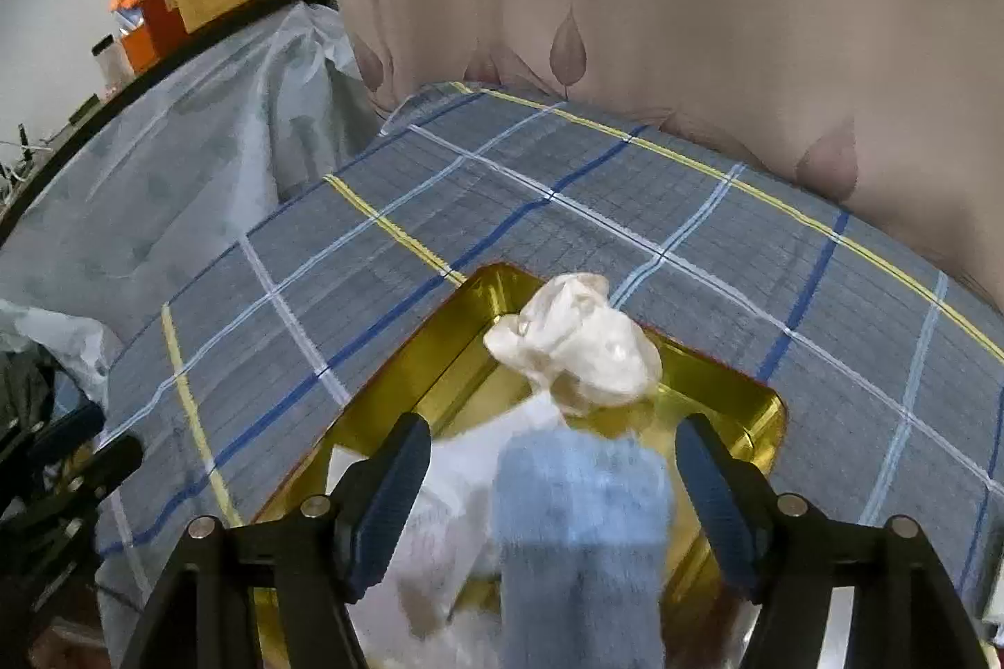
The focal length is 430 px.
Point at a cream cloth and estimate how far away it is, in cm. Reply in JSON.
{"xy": [575, 351], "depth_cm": 16.9}
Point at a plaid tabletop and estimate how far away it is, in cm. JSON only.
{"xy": [763, 268], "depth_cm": 28.1}
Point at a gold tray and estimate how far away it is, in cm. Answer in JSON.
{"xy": [450, 365], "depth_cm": 24.1}
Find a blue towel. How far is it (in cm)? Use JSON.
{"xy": [582, 566], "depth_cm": 12.1}
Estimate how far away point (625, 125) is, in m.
0.396
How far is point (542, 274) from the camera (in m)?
0.289
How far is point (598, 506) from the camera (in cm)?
13.7
